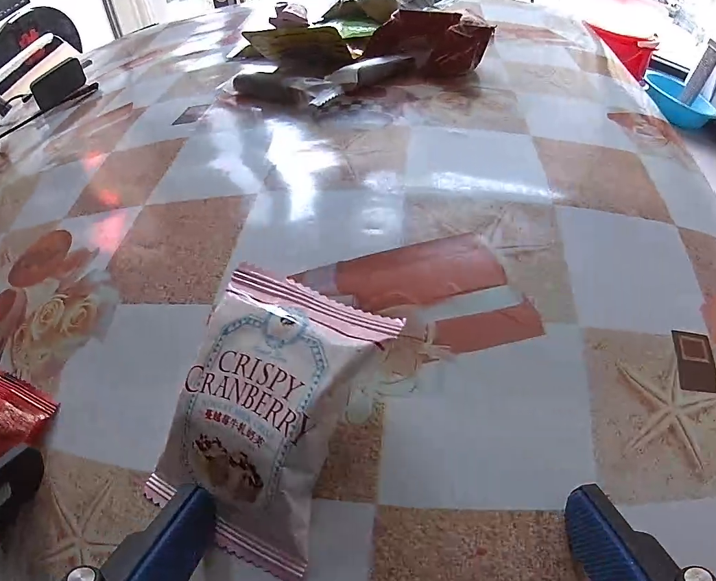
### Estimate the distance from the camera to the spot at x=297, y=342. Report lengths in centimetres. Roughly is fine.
roughly 11 centimeters

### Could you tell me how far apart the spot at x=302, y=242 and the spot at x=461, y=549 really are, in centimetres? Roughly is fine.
roughly 12 centimeters

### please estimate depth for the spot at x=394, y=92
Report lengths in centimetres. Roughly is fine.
roughly 25 centimeters

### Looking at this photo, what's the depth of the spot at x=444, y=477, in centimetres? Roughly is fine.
roughly 11 centimeters

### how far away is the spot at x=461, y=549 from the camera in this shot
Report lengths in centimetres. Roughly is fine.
roughly 9 centimeters

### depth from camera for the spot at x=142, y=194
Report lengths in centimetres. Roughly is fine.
roughly 21 centimeters

